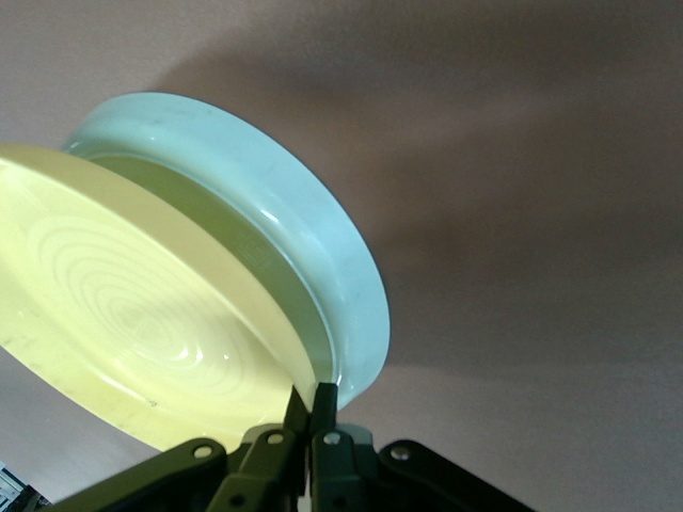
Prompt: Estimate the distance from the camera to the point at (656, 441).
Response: 14.9 centimetres

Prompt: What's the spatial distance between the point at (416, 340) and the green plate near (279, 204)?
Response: 8.1 centimetres

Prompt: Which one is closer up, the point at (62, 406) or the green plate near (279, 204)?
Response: The green plate near (279, 204)

